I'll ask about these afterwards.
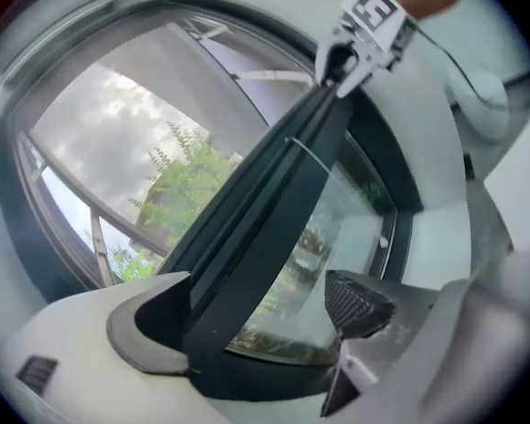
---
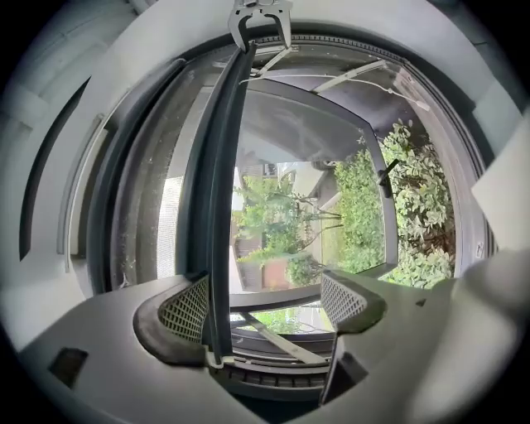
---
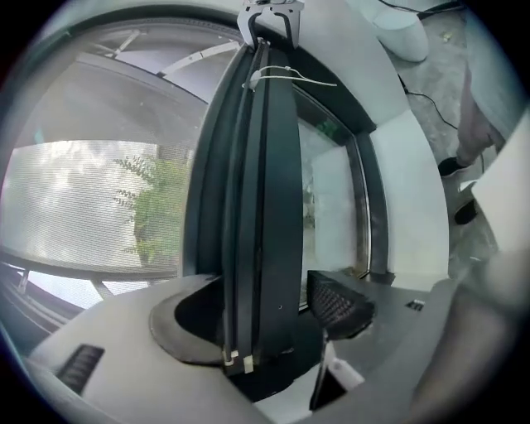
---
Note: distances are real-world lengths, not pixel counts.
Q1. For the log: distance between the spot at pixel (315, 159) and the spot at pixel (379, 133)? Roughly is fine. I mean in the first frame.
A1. 15 inches

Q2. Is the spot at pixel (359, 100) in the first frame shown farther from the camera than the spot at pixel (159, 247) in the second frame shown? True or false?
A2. True

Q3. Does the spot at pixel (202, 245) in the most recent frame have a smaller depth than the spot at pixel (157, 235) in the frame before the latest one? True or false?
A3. True

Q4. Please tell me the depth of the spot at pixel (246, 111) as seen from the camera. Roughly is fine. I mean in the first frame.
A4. 18 inches

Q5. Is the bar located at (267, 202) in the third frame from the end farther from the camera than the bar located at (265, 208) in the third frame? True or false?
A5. True

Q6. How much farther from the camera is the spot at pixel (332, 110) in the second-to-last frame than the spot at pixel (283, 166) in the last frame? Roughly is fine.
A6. 9 inches

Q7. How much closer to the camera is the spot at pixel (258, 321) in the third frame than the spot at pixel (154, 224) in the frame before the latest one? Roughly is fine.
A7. 4 inches

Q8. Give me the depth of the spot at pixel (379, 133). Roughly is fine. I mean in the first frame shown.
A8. 14 inches

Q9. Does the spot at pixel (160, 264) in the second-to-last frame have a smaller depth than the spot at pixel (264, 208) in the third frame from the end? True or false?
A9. False

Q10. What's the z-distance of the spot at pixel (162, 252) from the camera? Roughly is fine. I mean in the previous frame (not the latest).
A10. 8 inches

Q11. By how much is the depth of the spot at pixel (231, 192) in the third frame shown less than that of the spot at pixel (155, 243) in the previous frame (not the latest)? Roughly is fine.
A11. 4 inches

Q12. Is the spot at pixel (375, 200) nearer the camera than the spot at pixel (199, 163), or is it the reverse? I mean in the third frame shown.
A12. The spot at pixel (199, 163)

